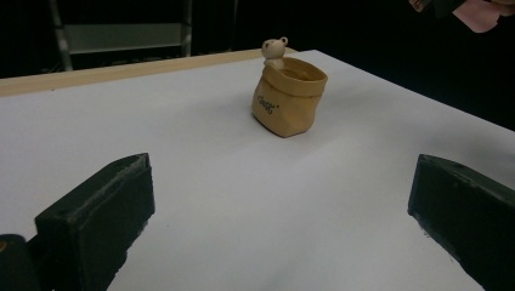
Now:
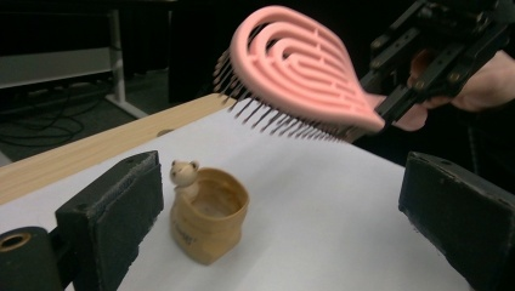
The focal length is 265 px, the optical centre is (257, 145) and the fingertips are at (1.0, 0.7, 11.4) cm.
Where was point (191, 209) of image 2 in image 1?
[278, 72]
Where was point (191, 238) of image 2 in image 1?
[273, 106]
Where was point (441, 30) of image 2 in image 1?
out of view
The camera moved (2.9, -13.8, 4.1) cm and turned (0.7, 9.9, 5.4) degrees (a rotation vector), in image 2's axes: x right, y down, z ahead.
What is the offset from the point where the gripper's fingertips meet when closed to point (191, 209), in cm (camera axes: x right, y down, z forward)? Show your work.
Match in image 1: (278, 72)
Lens distortion: small
With the camera's turn undone = (278, 72) rotated by (-0.7, -9.9, -5.4) degrees = (225, 76)
Shift in y = 76 - 209 = -133 px
Pixels from centre = 76 - 145 = -69 px
Depth = (focal length * move down - pixels from centre * move ahead) / shift = (265 * (-13.8) - (-69) * 4.1) / (-133) = (-3657 - (-282.9)) / (-133) = -3374.1 / (-133) = 25.4 cm
Right of the camera = (x - centre x) * depth / focal length = (191 - 257) * 25.4 / 265 = -6.3 cm
Down from the camera = (y - centre y) * depth / focal length = (209 - 145) * 25.4 / 265 = 6.1 cm
Offset = (right, down, depth) - fingertips = (-6.3, 6.1, 25.4) - (1.0, 0.7, 11.4) = (-7.3, 5.4, 14.0) cm
Between the fingers? no
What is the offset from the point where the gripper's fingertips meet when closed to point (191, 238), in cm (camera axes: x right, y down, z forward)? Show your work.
Match in image 1: (273, 106)
Lens distortion: small
With the camera's turn undone = (273, 106) rotated by (-0.7, -9.9, -5.4) degrees = (224, 110)
Shift in y = 110 - 238 = -128 px
Pixels from centre = 110 - 145 = -35 px
Depth = (focal length * move down - pixels from centre * move ahead) / shift = (265 * (-13.8) - (-35) * 4.1) / (-128) = (-3657 - (-143.5)) / (-128) = -3513.5 / (-128) = 27.4 cm
Right of the camera = (x - centre x) * depth / focal length = (191 - 257) * 27.4 / 265 = -6.8 cm
Down from the camera = (y - centre y) * depth / focal length = (238 - 145) * 27.4 / 265 = 9.6 cm
Offset = (right, down, depth) - fingertips = (-6.8, 9.6, 27.4) - (1.0, 0.7, 11.4) = (-7.8, 8.9, 16.0) cm
Between the fingers? no
